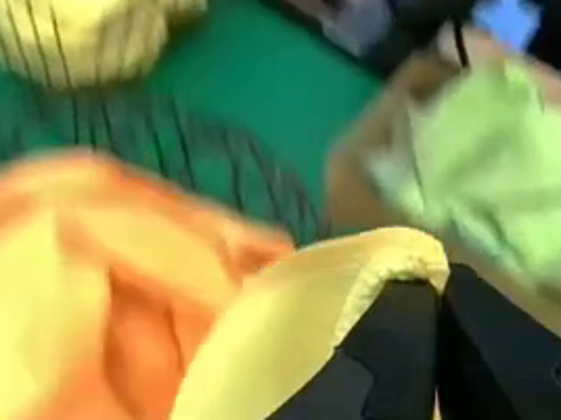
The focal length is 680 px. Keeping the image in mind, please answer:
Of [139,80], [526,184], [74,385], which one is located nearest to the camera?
[74,385]

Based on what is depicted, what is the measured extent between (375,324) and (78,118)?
54.6cm

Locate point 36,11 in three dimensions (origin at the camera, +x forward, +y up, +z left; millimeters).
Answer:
(563, 162, 196)

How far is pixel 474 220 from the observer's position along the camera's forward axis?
506 millimetres

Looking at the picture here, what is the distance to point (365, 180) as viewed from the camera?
53.7 centimetres

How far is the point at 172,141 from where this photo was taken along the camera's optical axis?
1.933ft

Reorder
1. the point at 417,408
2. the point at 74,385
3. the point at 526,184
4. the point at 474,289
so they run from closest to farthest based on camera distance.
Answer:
the point at 417,408 < the point at 474,289 < the point at 74,385 < the point at 526,184

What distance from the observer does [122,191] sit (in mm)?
389

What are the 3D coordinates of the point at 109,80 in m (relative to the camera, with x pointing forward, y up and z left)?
(0.619, 0.117, 0.151)

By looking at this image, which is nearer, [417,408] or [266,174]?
[417,408]

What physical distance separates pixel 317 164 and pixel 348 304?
0.512m

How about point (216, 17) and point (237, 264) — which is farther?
point (216, 17)

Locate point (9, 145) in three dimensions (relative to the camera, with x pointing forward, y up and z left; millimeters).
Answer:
(559, 52, 213)

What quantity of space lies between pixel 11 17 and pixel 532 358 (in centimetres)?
58.9

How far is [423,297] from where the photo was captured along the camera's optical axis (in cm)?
9.0

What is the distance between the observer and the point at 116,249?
1.197 ft

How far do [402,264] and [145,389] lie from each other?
0.939 feet

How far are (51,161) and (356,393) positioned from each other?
1.180ft

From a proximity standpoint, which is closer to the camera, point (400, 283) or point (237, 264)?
point (400, 283)

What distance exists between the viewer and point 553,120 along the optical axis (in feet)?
1.768

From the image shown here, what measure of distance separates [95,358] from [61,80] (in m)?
0.331

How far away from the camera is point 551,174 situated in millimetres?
511

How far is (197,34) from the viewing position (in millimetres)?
680
